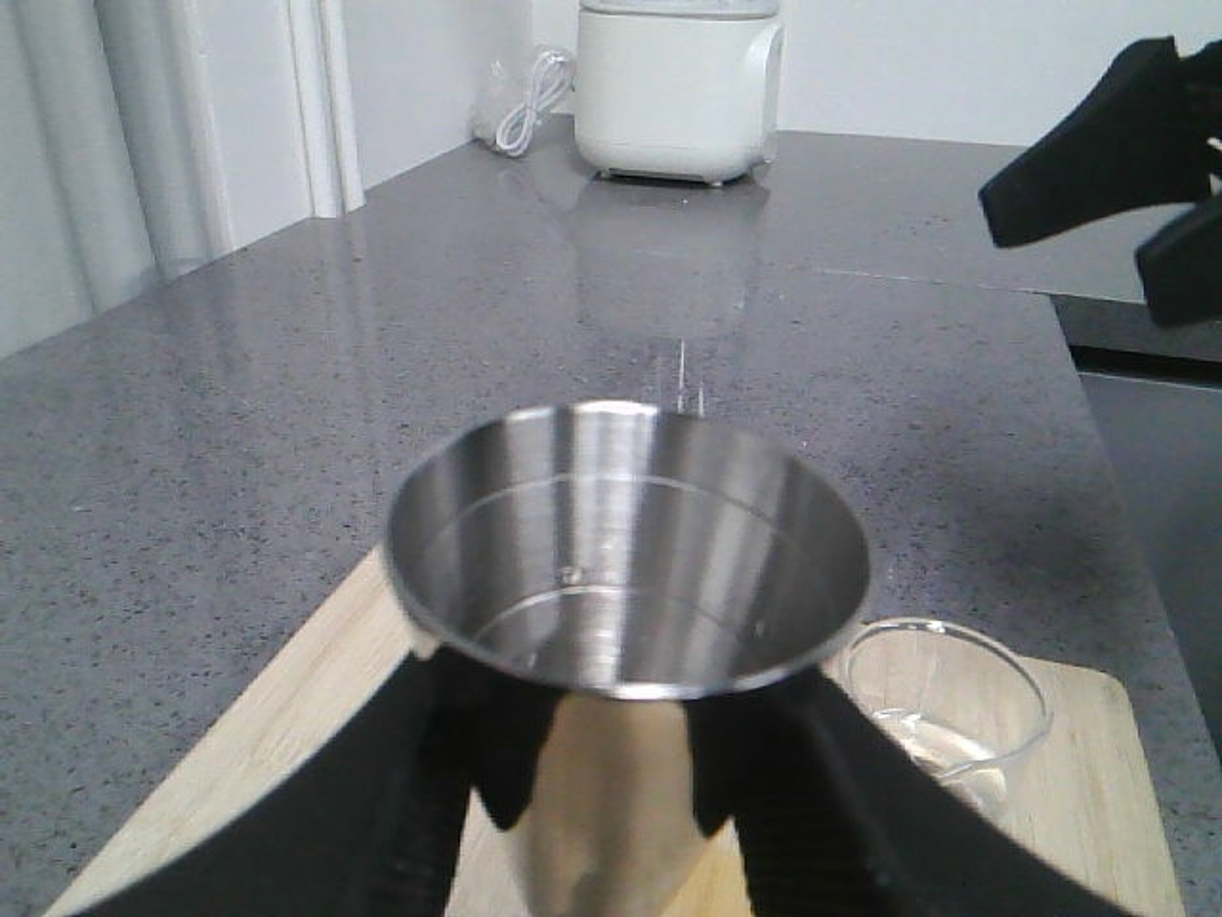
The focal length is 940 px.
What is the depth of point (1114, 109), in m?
0.291
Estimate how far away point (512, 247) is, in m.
0.795
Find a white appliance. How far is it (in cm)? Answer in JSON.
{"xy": [680, 85], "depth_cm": 95.0}
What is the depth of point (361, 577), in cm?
36.1
